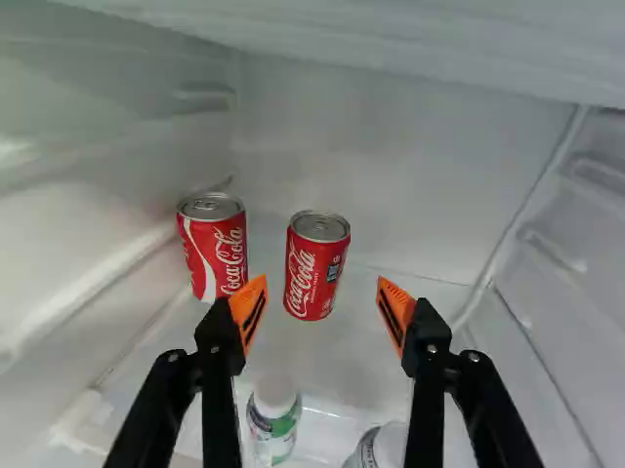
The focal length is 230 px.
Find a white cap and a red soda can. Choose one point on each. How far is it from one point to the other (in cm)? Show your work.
White cap: pixel (275, 394), depth ≈ 21.6 cm
Red soda can: pixel (316, 266), depth ≈ 20.8 cm
Offset in the image plane ≈ 12.6 cm
Depth offset = 21.6 - 20.8 = 0.8 cm
Total distance = √(offset in the image plane² + depth offset²) = √(12.6² + 0.8²) = 12.6 cm
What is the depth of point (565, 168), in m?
0.241
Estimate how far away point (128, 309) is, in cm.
18.7
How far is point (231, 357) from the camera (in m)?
0.122
